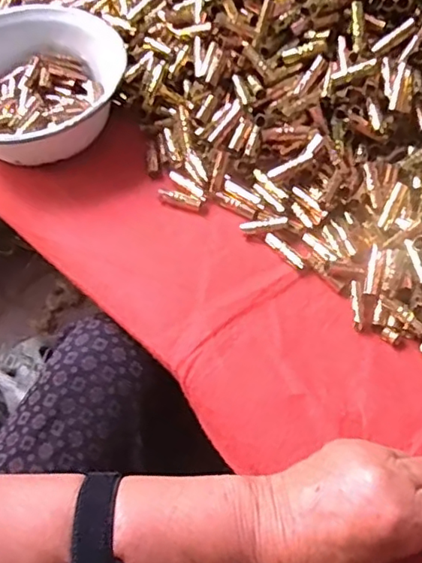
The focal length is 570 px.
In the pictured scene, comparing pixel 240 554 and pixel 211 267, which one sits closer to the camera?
pixel 240 554

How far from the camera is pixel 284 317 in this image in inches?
16.94

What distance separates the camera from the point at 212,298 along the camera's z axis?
44.2cm

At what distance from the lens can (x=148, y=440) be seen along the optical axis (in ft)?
1.439

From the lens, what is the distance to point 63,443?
42.5cm

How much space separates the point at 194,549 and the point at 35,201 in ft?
1.115

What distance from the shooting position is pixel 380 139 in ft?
1.549

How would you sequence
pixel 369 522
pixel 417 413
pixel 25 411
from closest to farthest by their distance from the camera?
pixel 369 522 < pixel 417 413 < pixel 25 411

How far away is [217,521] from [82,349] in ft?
0.638

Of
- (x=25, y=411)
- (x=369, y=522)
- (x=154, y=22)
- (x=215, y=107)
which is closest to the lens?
(x=369, y=522)

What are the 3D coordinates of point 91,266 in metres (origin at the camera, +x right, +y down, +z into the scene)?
(-0.096, -0.011, 0.470)

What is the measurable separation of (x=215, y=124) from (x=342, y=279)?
0.182 meters

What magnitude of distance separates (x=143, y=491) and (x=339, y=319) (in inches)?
7.73

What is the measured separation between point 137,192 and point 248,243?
116mm

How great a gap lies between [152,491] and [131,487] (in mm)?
13

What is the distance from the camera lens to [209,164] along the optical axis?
505mm

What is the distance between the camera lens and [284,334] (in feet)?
1.382

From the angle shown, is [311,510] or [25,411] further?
[25,411]

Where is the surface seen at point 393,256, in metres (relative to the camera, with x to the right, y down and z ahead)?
(0.141, -0.019, 0.434)

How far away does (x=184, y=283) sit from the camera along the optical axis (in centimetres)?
45.2

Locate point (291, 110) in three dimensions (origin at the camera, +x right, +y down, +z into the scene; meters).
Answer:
(0.071, -0.147, 0.496)

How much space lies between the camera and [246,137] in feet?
1.623
